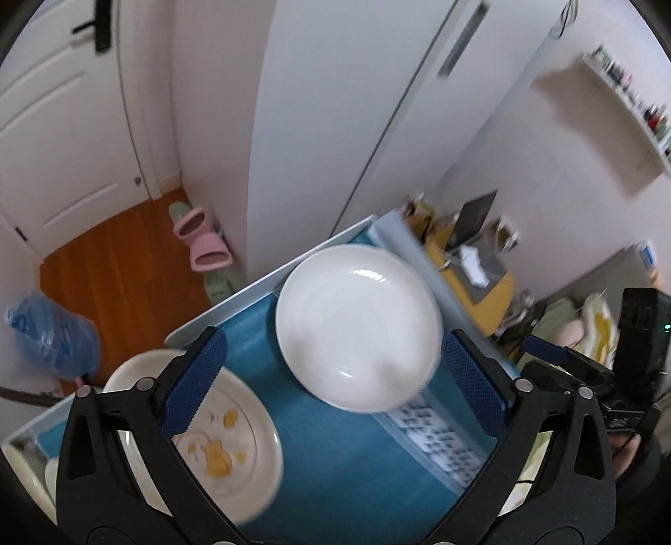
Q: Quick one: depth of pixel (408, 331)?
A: Approximately 29.0 centimetres.
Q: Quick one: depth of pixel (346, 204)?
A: Approximately 66.6 centimetres.
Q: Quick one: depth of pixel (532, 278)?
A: Approximately 108.3 centimetres.
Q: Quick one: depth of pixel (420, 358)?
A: Approximately 27.0 centimetres.
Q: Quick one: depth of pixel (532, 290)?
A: Approximately 110.9 centimetres.
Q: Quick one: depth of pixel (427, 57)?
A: Approximately 31.1 centimetres.
